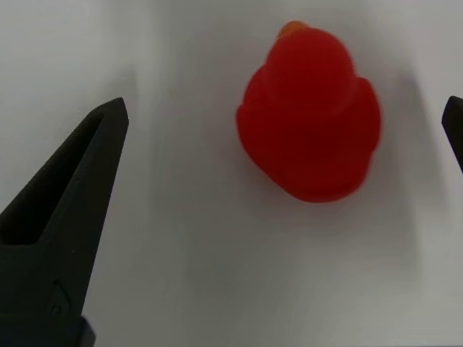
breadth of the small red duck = 44mm
